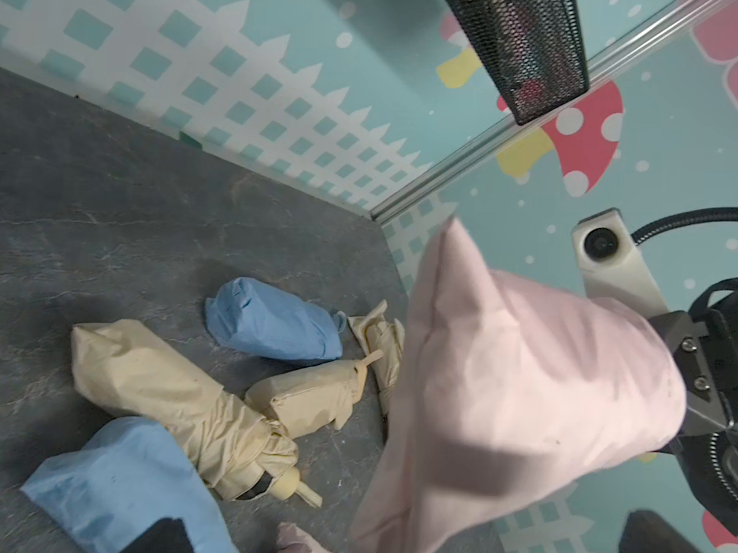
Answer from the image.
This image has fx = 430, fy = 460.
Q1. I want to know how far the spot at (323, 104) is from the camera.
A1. 24.5 inches

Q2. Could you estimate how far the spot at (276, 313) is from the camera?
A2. 17.2 inches

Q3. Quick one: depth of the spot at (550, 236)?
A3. 30.6 inches

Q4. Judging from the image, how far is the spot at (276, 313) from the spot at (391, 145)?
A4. 17.0 inches

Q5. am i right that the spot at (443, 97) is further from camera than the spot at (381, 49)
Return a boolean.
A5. true

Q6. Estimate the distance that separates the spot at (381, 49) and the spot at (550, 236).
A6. 16.9 inches

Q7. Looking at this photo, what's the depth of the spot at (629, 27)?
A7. 27.9 inches

